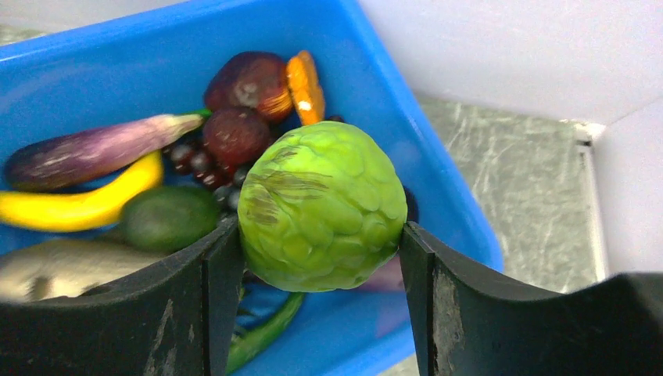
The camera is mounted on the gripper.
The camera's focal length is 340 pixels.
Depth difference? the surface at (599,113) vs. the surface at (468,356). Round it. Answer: about 37 centimeters
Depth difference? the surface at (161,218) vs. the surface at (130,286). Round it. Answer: about 20 centimeters
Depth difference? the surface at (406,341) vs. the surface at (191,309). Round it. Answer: about 13 centimeters
